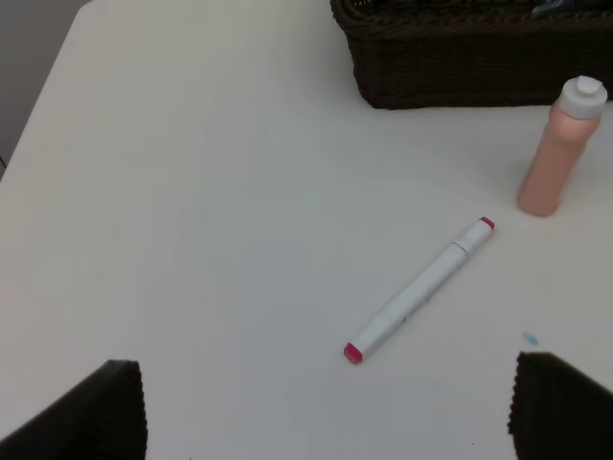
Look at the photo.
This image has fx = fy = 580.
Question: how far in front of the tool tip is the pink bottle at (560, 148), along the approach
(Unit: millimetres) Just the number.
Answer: 261

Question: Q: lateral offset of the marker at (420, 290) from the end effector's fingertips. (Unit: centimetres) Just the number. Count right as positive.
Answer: 7.0

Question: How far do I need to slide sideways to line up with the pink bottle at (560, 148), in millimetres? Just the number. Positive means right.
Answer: 157

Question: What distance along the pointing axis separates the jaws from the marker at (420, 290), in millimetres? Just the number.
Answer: 235

